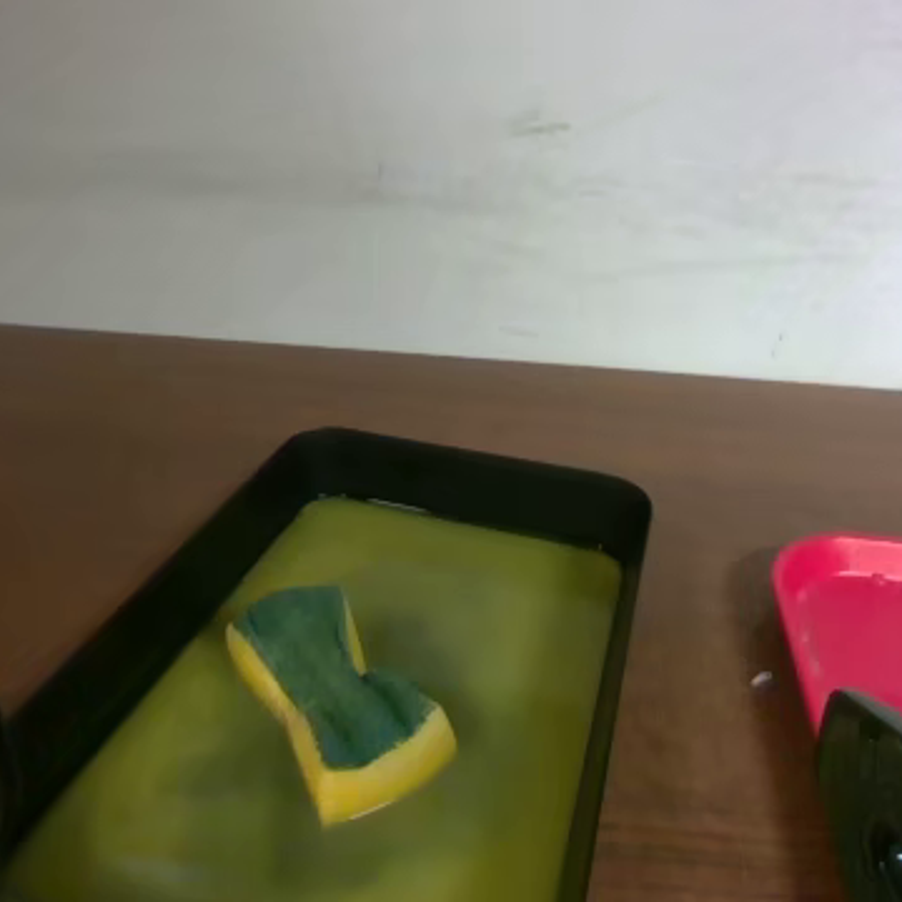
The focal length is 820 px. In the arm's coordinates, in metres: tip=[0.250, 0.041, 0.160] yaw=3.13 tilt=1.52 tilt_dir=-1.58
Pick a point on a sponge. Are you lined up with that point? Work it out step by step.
Sponge: pixel (372, 730)
Where the gripper would land if lowered straight down: below the image
Offset right in the image ≈ -0.014 m
Offset up in the image ≈ 0.133 m
Image right, in the arm's axes = (cos(yaw), sin(yaw)) = (cos(3.13), sin(3.13)) = (-1.000, 0.012)
Image up, in the arm's axes = (-sin(yaw), cos(yaw)) = (-0.012, -1.000)
Move = offset right · image right + offset up · image up = -0.014 · (-1.000, 0.012) + 0.133 · (-0.012, -1.000) = (0.012, -0.133) m
Target = tip + move = (0.250, 0.041) + (0.012, -0.133) = (0.262, -0.092) m
Length of the move = √(0.012² + (-0.133)²) = 0.134 m
Lined up (within 0.02 m)? 0.134 ≥ 0.02, so no
